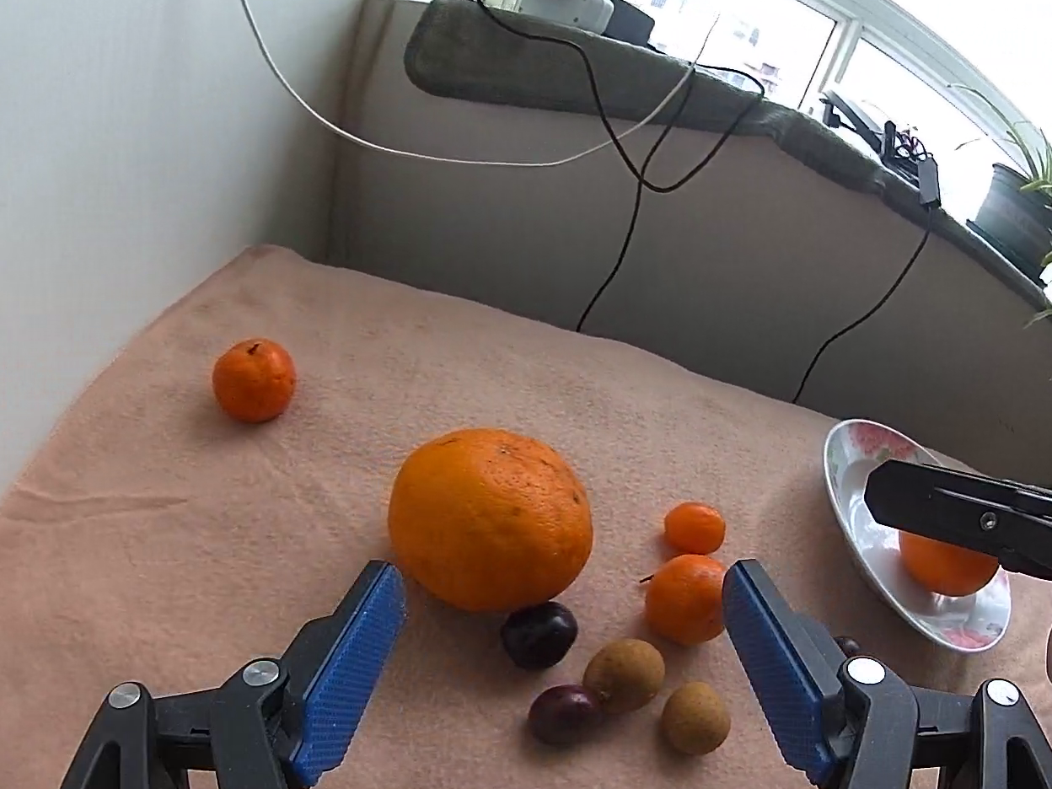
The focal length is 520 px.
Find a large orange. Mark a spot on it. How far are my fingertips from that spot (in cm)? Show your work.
Where the fingertips would meet: at (562, 565), depth ≈ 13.1 cm
Large orange: at (491, 517), depth ≈ 15.4 cm
Forward = object depth - fingertip depth = 15.4 - 13.1 = 2.3 cm
Right of the fingertips ≈ -2.1 cm
Down from the fingertips ≈ -0.8 cm
Total distance = √(forward² + right² + down²) = √(2.3² + (-2.1)² + (-0.8)²) = 3.2 cm
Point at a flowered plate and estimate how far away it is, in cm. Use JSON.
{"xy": [856, 460], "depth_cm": 30.3}
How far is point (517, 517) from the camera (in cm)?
15.7
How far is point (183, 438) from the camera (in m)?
0.188
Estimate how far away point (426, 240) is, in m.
0.444
